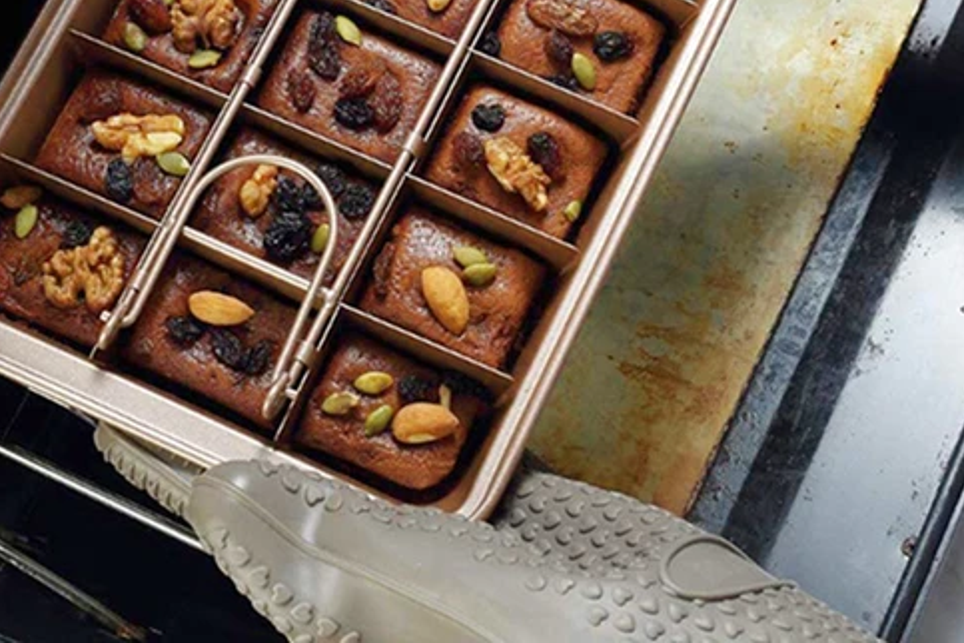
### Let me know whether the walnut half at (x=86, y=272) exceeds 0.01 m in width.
Yes

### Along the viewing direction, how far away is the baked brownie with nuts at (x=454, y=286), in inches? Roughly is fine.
36 in or so.

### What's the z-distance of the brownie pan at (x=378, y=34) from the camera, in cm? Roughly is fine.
Depth: 94 cm.

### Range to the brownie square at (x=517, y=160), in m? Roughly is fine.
I'd estimate 0.91 m.

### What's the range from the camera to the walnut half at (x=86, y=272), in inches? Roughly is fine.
Estimated at 35 in.

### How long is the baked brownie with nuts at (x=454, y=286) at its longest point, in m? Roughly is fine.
I make the baked brownie with nuts at (x=454, y=286) about 0.06 m.

